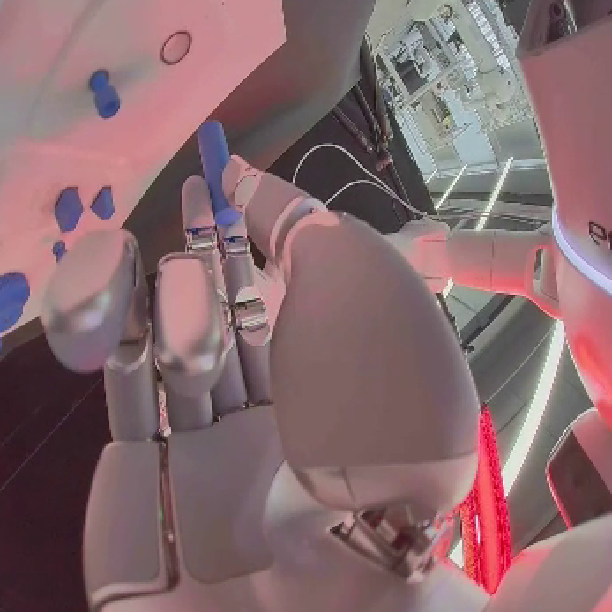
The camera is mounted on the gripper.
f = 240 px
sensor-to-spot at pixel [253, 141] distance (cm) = 36.4
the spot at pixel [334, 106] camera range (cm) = 56.4
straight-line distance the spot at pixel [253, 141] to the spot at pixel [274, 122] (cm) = 4.7
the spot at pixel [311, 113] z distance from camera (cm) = 46.4
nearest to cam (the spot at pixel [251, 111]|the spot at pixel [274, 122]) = spot at pixel [251, 111]
